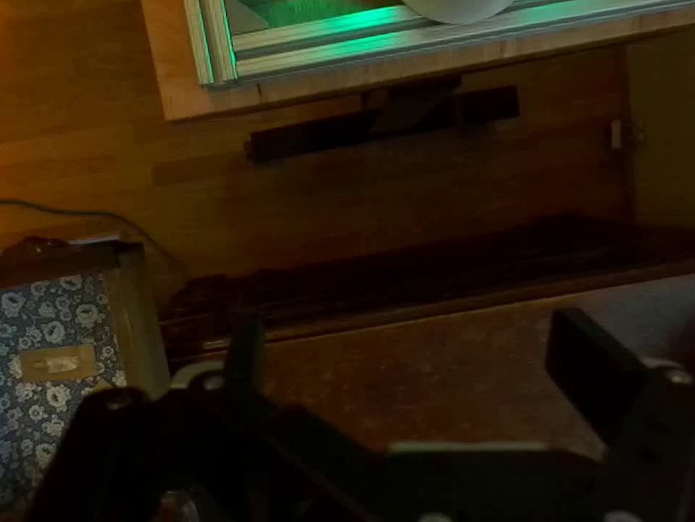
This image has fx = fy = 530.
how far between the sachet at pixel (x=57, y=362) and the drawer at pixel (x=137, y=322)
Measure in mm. approx 114 mm
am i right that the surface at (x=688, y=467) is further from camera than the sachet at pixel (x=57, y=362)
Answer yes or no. no
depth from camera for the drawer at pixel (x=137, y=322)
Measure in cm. Around 44.9 cm.
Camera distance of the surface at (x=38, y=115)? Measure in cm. Roughly 134.2 cm.
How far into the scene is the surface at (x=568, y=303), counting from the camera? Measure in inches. Roughly 21.0 in from the viewpoint.
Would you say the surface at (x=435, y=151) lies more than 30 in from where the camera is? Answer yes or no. yes
